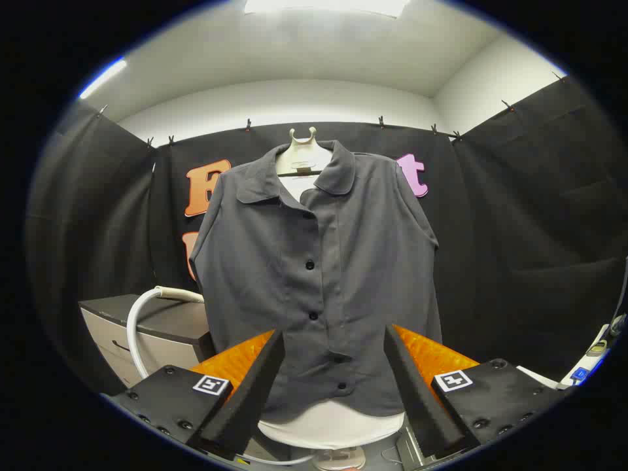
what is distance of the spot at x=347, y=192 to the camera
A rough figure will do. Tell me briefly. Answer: Roughly 38 cm.
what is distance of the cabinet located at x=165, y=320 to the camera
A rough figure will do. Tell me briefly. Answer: Roughly 41 cm.
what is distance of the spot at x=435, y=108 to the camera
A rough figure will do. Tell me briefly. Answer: Roughly 166 cm.
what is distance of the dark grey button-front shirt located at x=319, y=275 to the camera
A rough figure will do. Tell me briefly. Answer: Roughly 35 cm.
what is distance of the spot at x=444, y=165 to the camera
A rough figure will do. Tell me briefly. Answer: Roughly 101 cm.
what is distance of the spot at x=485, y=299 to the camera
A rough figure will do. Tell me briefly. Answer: Roughly 84 cm.
